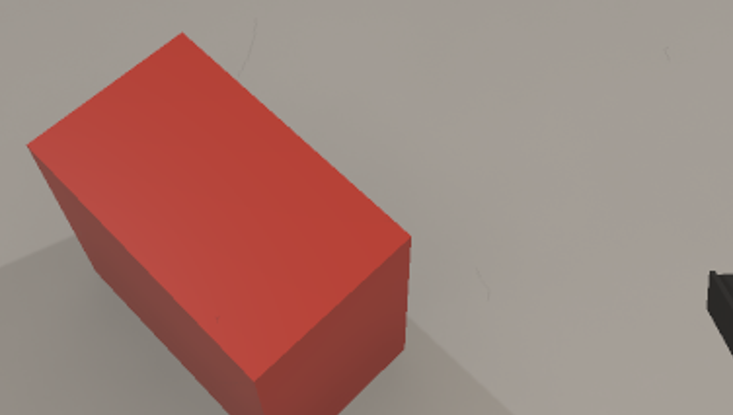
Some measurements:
The nearer to the camera, of the spot at pixel (599, 228) and the block near (232, 242), is the block near (232, 242).
Measured from the camera, the spot at pixel (609, 316) is 21 centimetres away.
Taking depth into account, the block near (232, 242) and the spot at pixel (599, 228) are 9 centimetres apart.
Between the spot at pixel (511, 137) and the spot at pixel (217, 310), the nearer to the camera turns out to be the spot at pixel (217, 310).
The estimated distance from the spot at pixel (435, 349) to the spot at pixel (511, 137) is 5 centimetres.
The depth of the spot at pixel (88, 0) is 25 centimetres.
The spot at pixel (435, 349) sits 21 centimetres from the camera.
